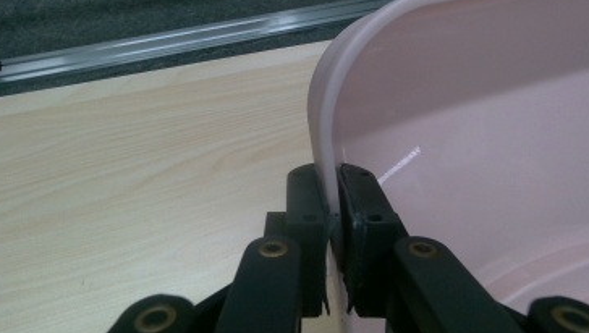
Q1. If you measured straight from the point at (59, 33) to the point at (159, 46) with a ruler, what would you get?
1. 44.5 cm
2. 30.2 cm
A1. 2

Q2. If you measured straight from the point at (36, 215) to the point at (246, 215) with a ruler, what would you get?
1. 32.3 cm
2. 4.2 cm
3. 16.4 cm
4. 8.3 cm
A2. 3

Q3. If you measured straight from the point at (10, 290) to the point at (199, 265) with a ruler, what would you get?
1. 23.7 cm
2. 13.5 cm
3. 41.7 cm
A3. 2

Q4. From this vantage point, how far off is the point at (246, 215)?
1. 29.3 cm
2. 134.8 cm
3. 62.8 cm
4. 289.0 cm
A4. 1

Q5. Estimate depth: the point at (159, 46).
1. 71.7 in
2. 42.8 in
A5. 2

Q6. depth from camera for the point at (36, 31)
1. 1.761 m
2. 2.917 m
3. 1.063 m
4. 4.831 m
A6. 3

